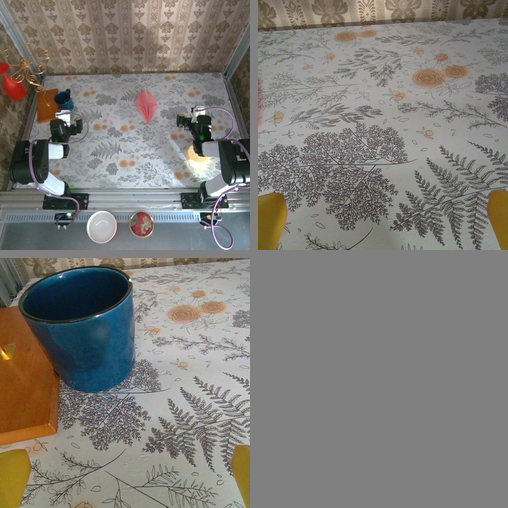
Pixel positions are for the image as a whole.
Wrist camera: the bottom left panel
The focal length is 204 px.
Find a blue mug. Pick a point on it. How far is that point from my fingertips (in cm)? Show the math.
Where the fingertips would meet: pixel (130, 457), depth ≈ 9.4 cm
Blue mug: pixel (80, 326), depth ≈ 13.5 cm
Forward = object depth - fingertip depth = 13.5 - 9.4 = 4.1 cm
Right of the fingertips ≈ -3.2 cm
Down from the fingertips ≈ -7.2 cm
Total distance = sqrt(forward^2 + right^2 + down^2) = sqrt(4.1^2 + (-3.2)^2 + (-7.2)^2) = 8.9 cm
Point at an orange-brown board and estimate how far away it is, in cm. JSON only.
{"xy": [0, 383], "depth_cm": 20.0}
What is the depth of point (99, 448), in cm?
16.5
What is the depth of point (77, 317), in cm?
20.9
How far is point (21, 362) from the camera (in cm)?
21.6
